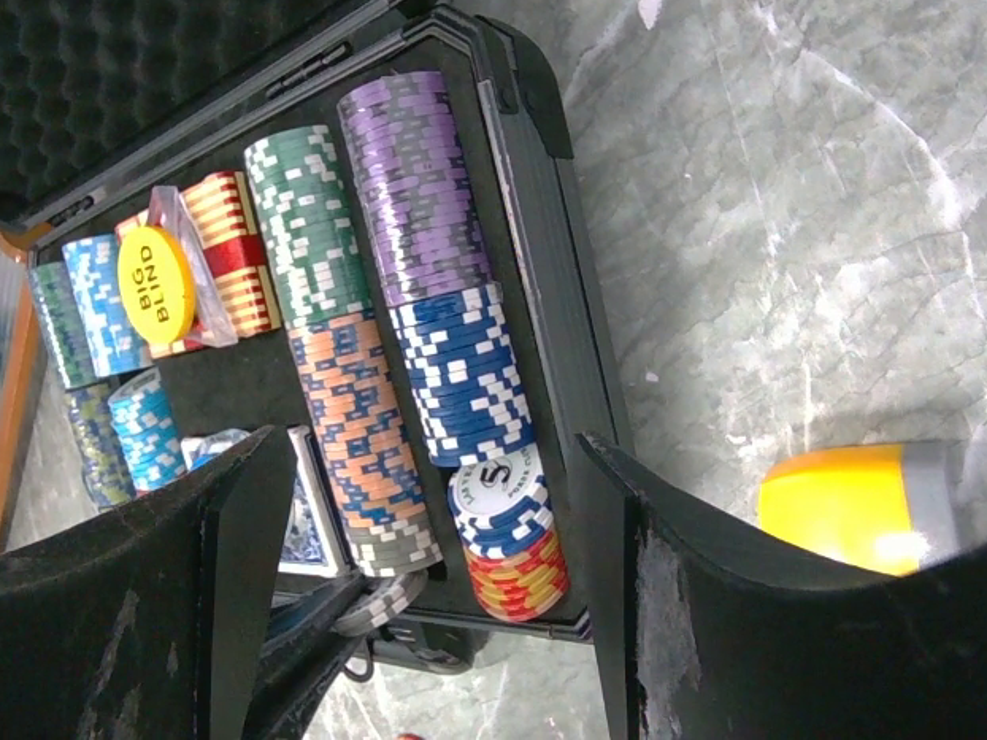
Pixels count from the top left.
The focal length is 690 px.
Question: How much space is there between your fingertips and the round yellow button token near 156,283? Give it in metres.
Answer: approx 0.185 metres

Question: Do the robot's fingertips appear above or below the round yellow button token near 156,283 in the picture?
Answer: The robot's fingertips appear below the round yellow button token near 156,283 in the picture.

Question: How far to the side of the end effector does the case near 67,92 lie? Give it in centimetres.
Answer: Close to 17.5 centimetres left.

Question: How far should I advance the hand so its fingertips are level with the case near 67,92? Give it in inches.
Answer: 8.4 inches ahead.

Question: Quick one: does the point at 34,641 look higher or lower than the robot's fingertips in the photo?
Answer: In the photo, the point at 34,641 appears lower than the robot's fingertips.

